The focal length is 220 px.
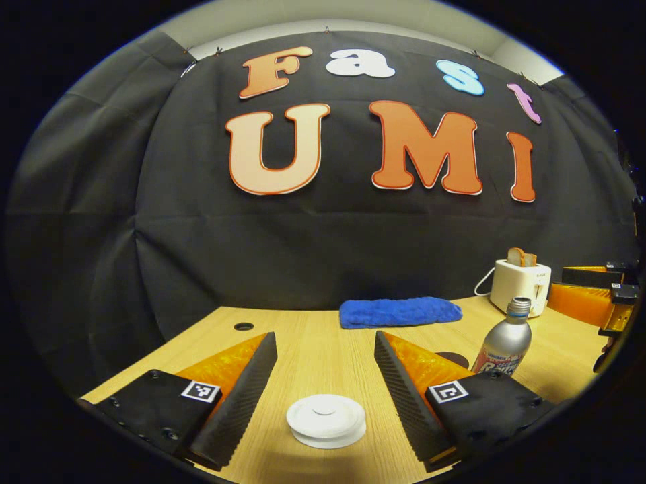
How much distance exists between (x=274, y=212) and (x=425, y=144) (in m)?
0.477

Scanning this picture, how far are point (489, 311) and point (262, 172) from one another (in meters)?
0.837

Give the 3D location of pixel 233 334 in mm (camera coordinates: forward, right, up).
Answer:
(469, -230, -267)

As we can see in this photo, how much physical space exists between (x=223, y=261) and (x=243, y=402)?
1.954 feet

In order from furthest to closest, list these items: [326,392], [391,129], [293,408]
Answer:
[391,129]
[326,392]
[293,408]

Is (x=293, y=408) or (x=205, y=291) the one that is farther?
(x=205, y=291)

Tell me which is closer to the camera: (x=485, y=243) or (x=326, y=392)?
(x=326, y=392)

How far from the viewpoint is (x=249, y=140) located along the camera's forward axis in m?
0.538

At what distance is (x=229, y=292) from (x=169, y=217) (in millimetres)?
331

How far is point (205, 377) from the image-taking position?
0.075 meters

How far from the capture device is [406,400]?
67 mm

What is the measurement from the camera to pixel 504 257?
561mm

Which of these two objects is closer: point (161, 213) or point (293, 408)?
point (293, 408)

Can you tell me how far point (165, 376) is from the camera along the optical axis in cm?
5.9

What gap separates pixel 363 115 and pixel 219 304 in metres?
0.806

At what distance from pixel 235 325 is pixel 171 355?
22.5 centimetres

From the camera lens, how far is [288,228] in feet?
1.916

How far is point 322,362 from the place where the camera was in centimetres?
36.7

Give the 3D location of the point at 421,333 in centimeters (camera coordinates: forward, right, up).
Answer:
(44.9, 24.5, -25.5)

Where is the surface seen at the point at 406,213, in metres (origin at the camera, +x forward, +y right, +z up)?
(0.557, 0.230, 0.090)

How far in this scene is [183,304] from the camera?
0.588 metres

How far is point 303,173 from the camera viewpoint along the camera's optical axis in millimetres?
549

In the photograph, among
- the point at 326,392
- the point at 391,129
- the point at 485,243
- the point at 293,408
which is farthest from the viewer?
the point at 485,243
